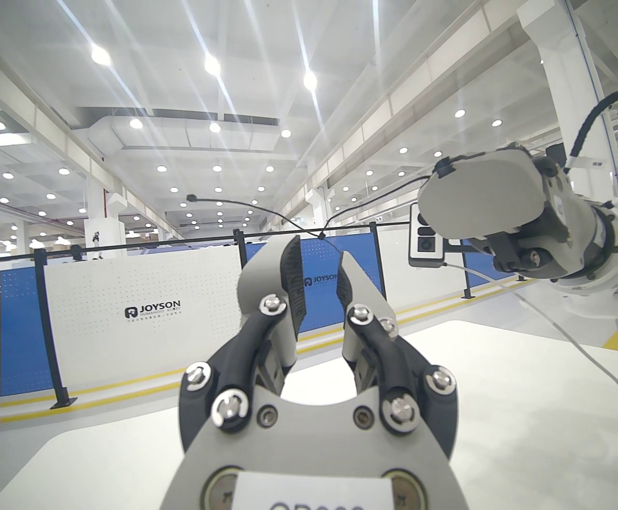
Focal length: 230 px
- What's the depth to point <392, 247>? Give it in m. A rough figure will do. Digits only.
= 2.6
- How far back from the lens is point <518, 355>? Give it in m. A rough figure will do. Digits only.
= 0.4
- Can you tell how far point <237, 58> is from the camera? Give it in m. A rough figure will do. Digits only.
= 3.1
- Given point <66, 224> and point <88, 42>, return the one farther from the camera.
= point <66, 224>
- What's the range from the camera to point <153, 161>? Give it in m. A rough figure will do. Digits only.
= 4.5
